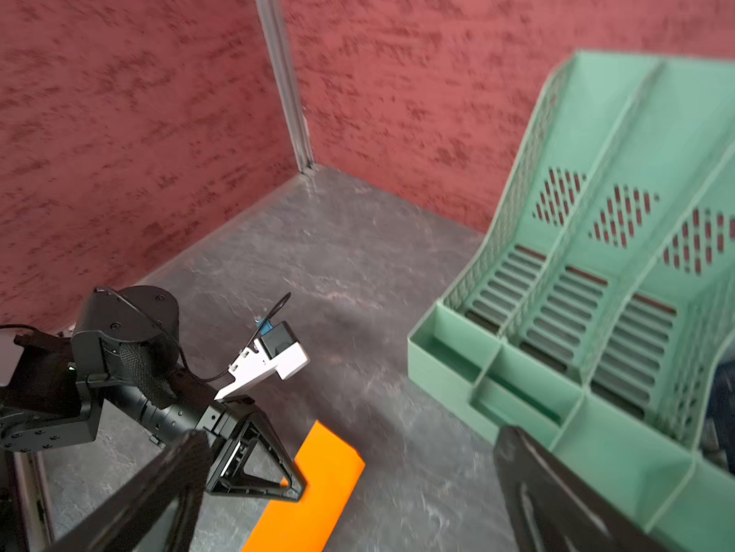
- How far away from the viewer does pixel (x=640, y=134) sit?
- Estimated at 15.0 inches.
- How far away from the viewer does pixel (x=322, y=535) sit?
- Estimated at 11.2 inches.
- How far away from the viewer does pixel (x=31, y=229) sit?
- Estimated at 19.2 inches.
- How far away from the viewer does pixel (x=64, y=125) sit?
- Estimated at 18.3 inches.
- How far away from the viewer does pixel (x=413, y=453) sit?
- Estimated at 14.5 inches.
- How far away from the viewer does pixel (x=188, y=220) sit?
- Estimated at 27.0 inches.
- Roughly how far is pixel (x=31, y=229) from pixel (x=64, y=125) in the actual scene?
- The distance is about 6.9 inches.
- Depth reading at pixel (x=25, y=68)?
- Around 16.2 inches.
